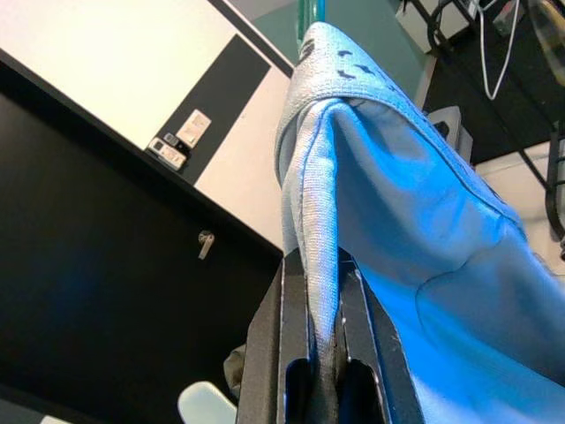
nearer the camera? pixel x=310, y=380 or pixel x=441, y=171
Answer in a sentence.
=> Pretty sure it's pixel x=310, y=380.
distance camera pixel x=330, y=230
In centimeters, please. Tell me briefly.
=> Roughly 8.2 cm from the viewpoint.
How much more distant than pixel x=358, y=367 is pixel x=412, y=251 in centimeters? Answer in a sentence.
=> It's 5.7 cm deeper.
Give the range difference of pixel x=11, y=389 relative to pixel x=327, y=156. In centimeters, please. Answer in a sentence.
=> Pixel x=11, y=389 is 77.5 cm farther back.
What distance is there between pixel x=412, y=251 and pixel x=310, y=380 in centimeters? Tell me briefly.
=> Roughly 7.0 cm in a straight line.
Next, the distance between pixel x=358, y=367 and pixel x=330, y=230. In centimeters, please. Tell me briefly.
=> Straight line: 3.0 cm.
